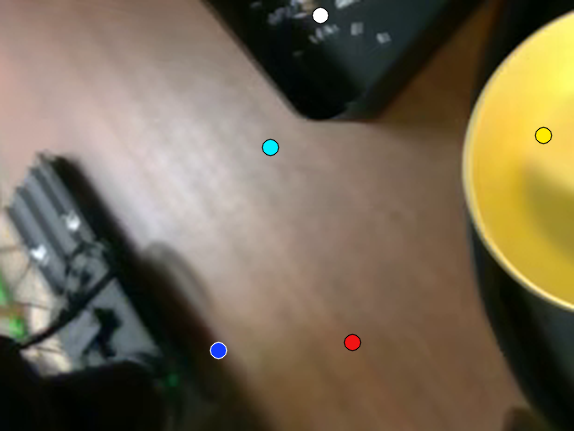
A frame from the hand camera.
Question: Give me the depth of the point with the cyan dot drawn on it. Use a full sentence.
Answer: The distance between the lens and the point with the cyan dot drawn on it is 365 mm.

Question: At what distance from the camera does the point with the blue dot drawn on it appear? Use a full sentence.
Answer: The point with the blue dot drawn on it is at a depth of 382 mm.

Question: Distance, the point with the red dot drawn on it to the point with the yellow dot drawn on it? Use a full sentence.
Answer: The vector from the point with the red dot drawn on it to the point with the yellow dot drawn on it has a length of 149 mm.

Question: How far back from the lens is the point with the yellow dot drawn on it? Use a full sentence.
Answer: From where the picture was taken, the point with the yellow dot drawn on it is about 262 mm away.

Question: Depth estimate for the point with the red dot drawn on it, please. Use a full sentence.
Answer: The distance from the camera to the point with the red dot drawn on it is 329 mm.

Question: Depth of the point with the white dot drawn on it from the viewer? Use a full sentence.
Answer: From the lens, the point with the white dot drawn on it is about 344 mm away.

